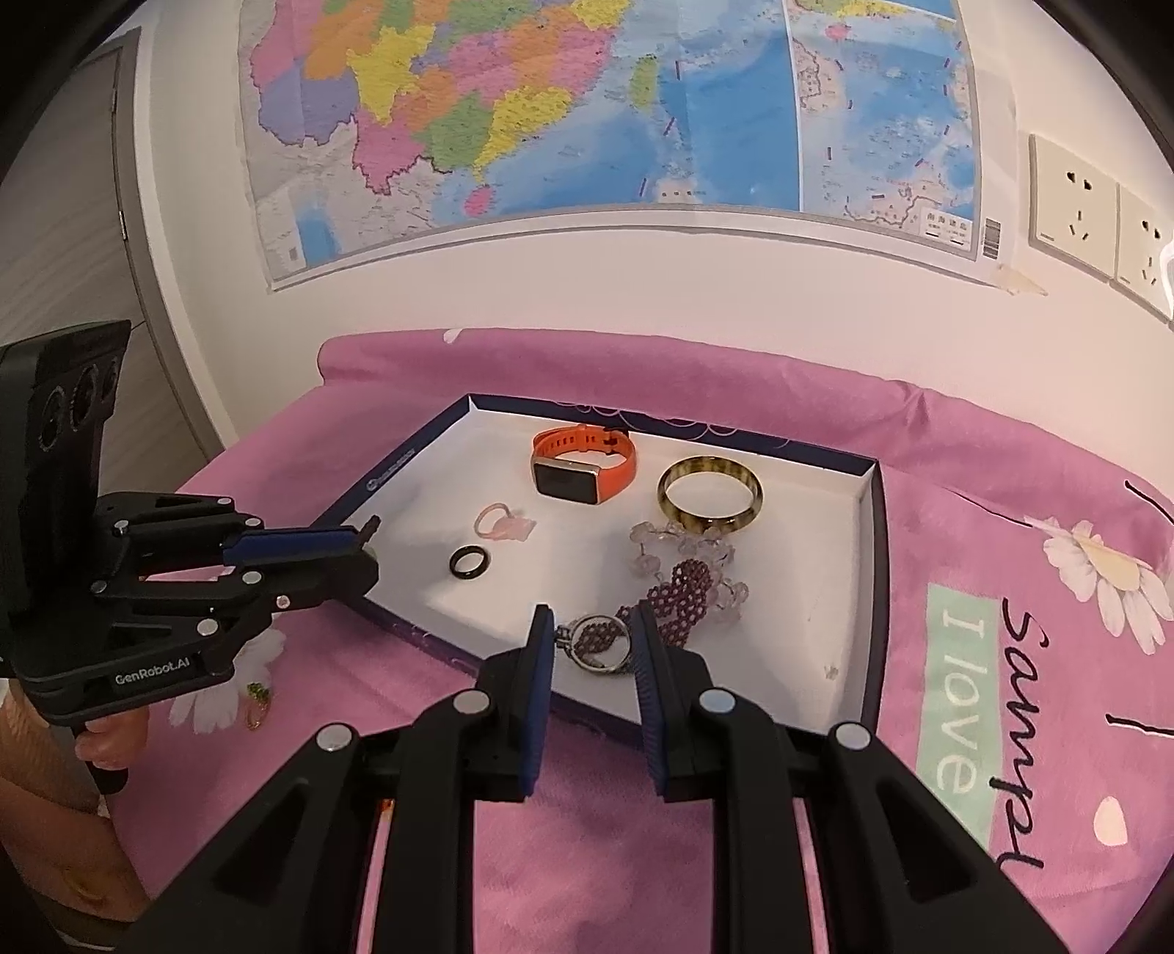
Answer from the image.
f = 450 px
What width must the gripper clear to close on the orange smartwatch at (577, 481), in cm? Just the number.
6.3
how far is it the pink cover at (596, 866) to the orange smartwatch at (577, 481)
(Unit: cm) Just the number.
19.8
What is the depth value of the pink cover at (596, 866), in cm? Just the number.
12.2
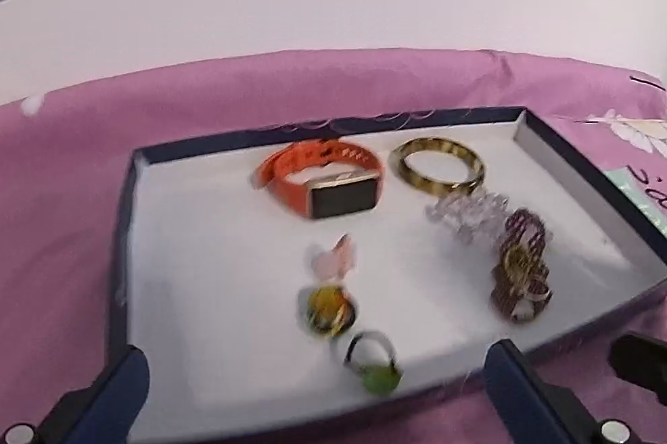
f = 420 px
What width must the gripper clear to close on the orange watch at (344, 193), in cm? Just the number.
7.7
how far is it the orange watch at (344, 193) to the white tray at (216, 260)
(Unit: cm) Just the number.
7.8
What is the depth value of the white tray at (216, 260), in cm? Just the number.
21.1
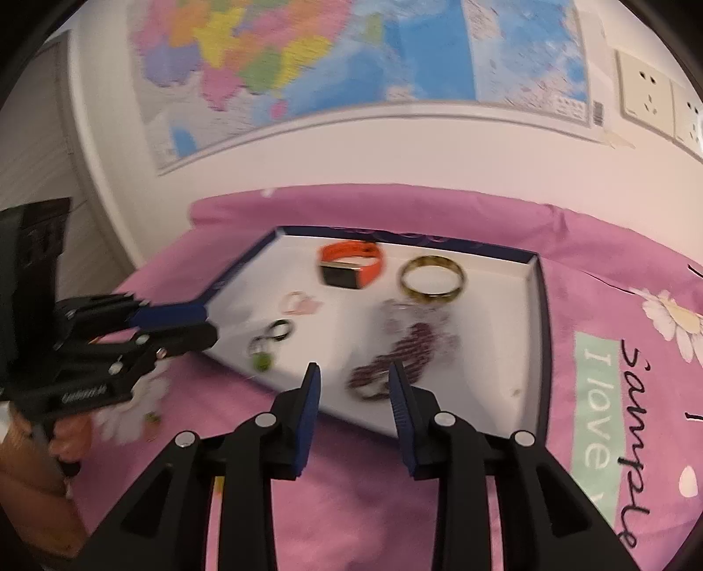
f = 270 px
how far is it the orange watch at (340, 274) to the pink cover at (355, 512)
(Unit: cm) Just the number.
19.2
What is the depth value of the pink cover at (355, 512), in cm? Just the number.
11.6
